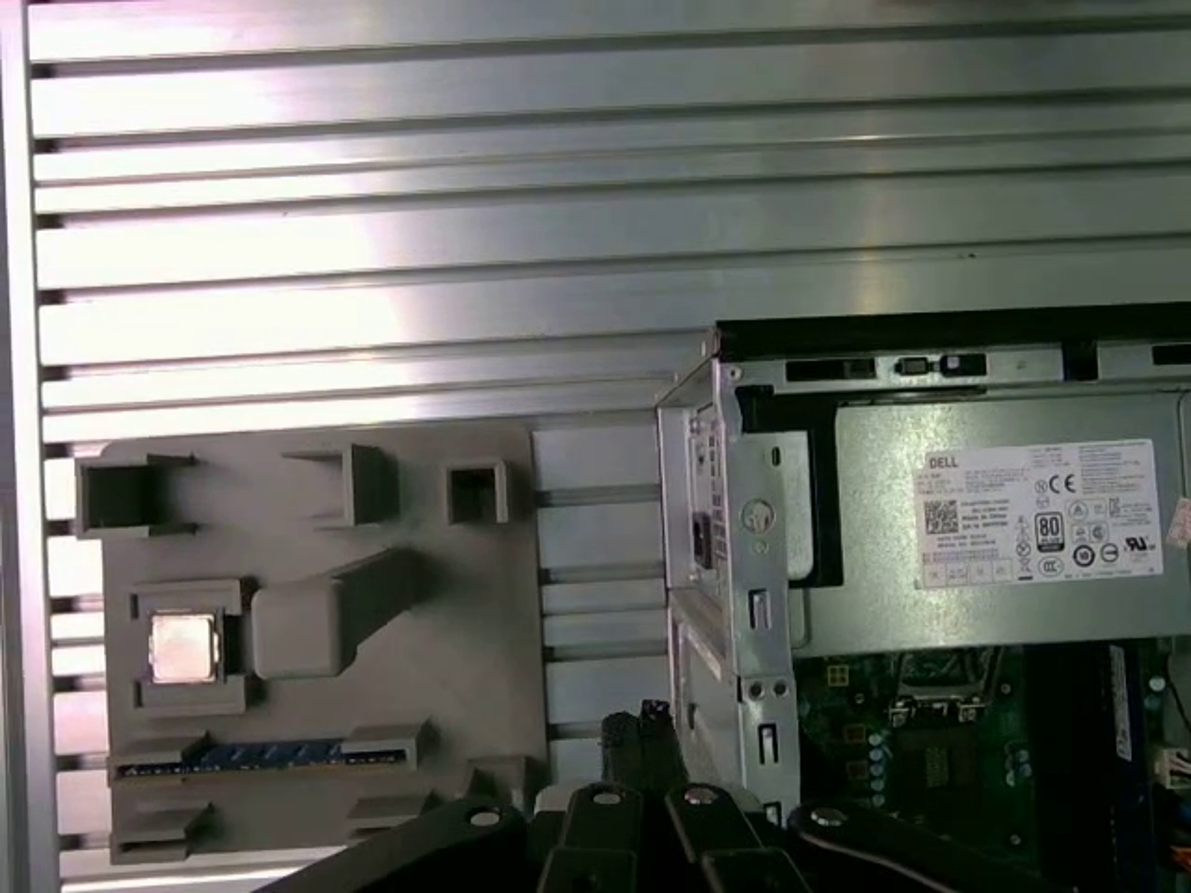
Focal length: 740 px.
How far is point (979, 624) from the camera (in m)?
0.226
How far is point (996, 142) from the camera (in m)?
0.396
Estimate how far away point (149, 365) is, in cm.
38.3
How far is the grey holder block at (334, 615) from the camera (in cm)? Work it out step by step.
True size ≈ 3.1 cm
Edges: (322, 576), (349, 665)
Apparent size = √((349 − 322)² + (665 − 576)²) = 93 px
Distance = focal length × true size / apparent size = 740 × 3.1 / 93 = 24.7 cm
